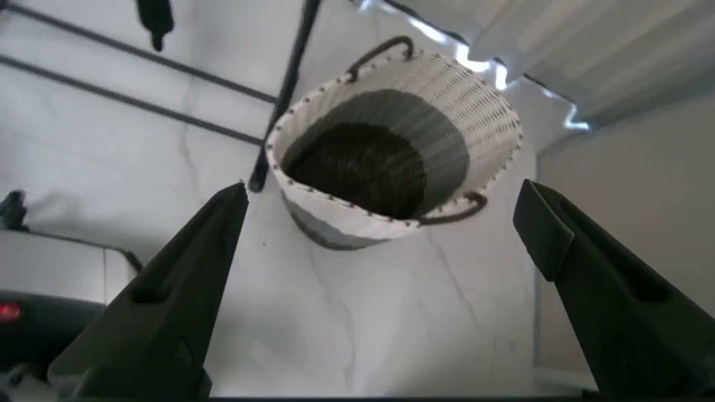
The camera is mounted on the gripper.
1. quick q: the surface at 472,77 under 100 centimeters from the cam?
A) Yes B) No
A) Yes
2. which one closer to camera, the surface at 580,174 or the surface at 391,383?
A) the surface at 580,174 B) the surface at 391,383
B) the surface at 391,383
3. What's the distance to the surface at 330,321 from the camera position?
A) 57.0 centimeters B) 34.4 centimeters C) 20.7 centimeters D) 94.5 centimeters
D) 94.5 centimeters
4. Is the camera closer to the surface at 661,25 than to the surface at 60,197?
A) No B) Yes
A) No
